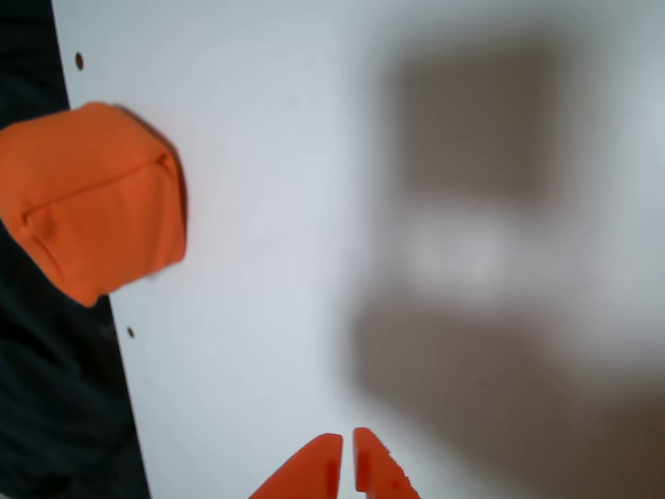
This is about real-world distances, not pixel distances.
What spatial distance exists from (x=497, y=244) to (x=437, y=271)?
0.055ft

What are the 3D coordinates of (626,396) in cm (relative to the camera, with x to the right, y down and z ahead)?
(6.9, 3.4, 8.5)

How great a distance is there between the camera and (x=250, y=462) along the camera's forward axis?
0.184m

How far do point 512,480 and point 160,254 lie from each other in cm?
15.0

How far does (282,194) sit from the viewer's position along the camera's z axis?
0.396 feet

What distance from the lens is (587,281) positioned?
82mm

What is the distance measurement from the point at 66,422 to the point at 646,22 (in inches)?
21.45

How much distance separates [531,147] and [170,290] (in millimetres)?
163

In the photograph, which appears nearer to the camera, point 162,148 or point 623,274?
point 623,274

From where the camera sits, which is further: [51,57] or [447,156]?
[51,57]

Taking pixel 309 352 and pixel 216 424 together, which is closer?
pixel 309 352

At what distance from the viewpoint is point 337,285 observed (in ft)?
0.393

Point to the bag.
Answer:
[95, 199]

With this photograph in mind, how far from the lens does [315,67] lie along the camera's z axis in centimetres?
10.1

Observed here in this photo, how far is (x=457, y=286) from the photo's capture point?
0.099 meters

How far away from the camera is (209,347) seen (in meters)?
0.175

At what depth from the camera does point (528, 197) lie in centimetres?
8.4

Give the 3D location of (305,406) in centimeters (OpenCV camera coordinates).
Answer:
(-1.1, 6.4, 14.7)
